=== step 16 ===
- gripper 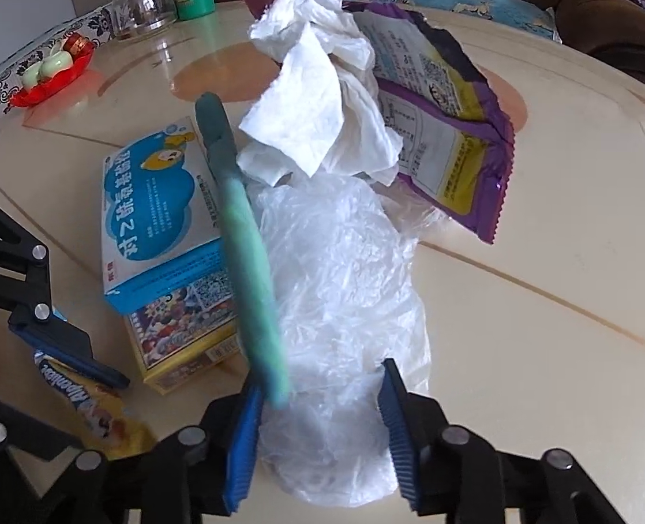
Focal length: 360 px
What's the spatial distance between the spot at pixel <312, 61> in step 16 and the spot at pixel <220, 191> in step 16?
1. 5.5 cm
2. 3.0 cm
1
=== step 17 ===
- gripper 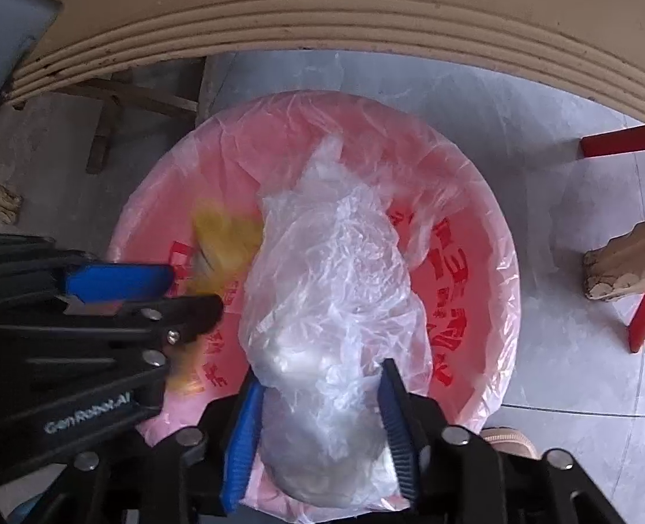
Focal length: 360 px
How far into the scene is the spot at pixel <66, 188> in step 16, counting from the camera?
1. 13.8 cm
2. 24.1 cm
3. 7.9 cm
2
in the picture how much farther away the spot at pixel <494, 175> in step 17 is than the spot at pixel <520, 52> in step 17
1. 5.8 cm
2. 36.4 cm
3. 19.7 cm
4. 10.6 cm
2
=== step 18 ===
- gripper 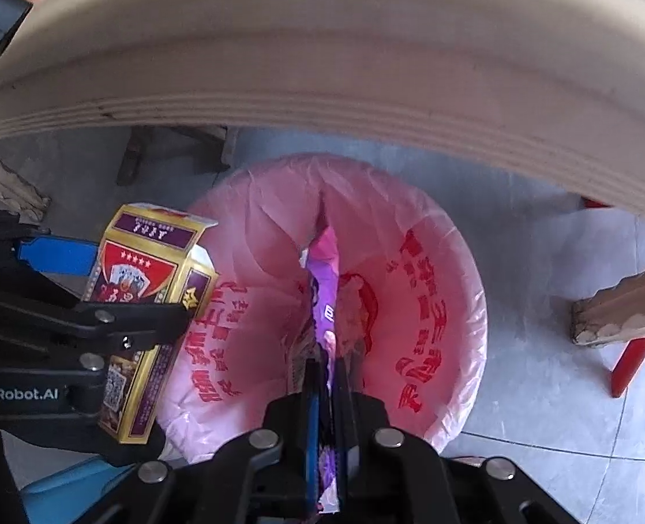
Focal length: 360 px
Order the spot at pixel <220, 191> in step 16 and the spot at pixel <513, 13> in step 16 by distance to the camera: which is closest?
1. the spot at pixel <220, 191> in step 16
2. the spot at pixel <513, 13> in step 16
1
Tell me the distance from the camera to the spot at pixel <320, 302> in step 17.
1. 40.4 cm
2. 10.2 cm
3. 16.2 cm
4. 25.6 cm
2
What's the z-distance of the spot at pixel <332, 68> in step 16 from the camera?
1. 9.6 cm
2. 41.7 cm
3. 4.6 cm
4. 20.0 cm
1
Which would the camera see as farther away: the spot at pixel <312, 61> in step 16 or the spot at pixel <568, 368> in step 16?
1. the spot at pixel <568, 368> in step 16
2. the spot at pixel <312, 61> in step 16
1
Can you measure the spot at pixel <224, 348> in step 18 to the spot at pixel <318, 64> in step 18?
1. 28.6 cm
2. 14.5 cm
1
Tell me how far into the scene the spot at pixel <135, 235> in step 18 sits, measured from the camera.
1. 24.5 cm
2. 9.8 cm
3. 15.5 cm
3
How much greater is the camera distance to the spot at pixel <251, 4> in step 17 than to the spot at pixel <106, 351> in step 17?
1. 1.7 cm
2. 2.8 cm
2
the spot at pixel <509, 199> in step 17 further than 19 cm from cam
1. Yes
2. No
1
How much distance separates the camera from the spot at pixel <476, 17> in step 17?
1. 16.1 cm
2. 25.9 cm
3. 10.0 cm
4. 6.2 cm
3
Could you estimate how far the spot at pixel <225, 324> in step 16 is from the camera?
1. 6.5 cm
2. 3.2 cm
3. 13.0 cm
3
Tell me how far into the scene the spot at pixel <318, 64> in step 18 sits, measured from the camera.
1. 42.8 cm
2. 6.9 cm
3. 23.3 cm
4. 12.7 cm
4
